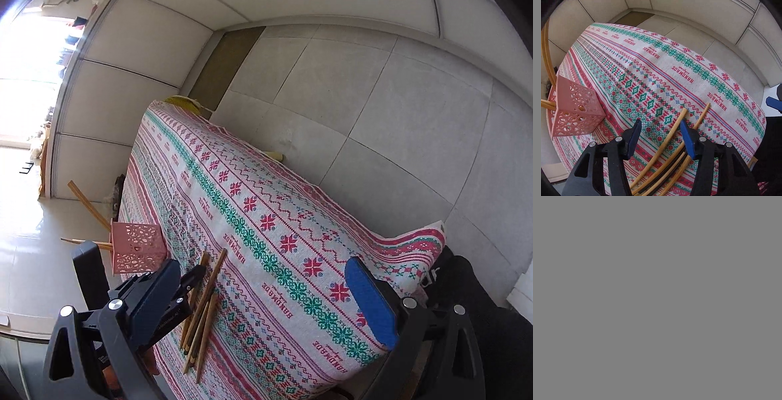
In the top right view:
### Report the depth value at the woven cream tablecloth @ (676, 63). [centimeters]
14.4 centimeters

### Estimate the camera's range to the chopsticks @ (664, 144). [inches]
4.8 inches

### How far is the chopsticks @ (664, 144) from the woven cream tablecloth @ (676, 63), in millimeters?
127 millimeters

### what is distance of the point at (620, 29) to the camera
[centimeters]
19.2 centimeters

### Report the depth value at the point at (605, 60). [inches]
6.8 inches

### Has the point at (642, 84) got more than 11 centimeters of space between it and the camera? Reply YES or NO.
YES

